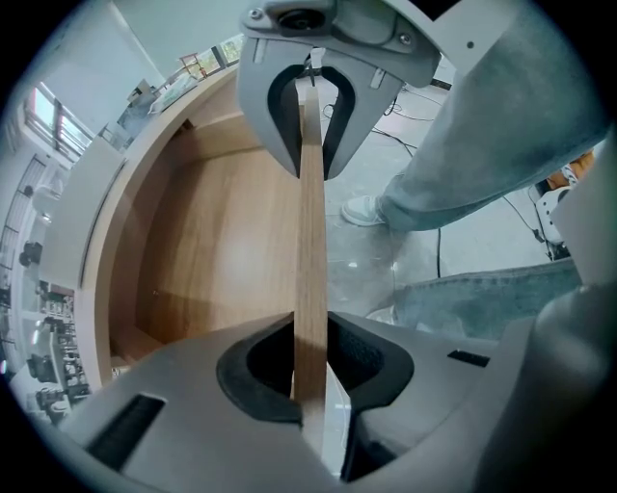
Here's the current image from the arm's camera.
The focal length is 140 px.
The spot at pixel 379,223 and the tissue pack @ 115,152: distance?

I can't answer that: there isn't a tissue pack in the photo.

closest to cam between the white shoe @ 360,210 and the spot at pixel 378,160?

The white shoe @ 360,210, I think.

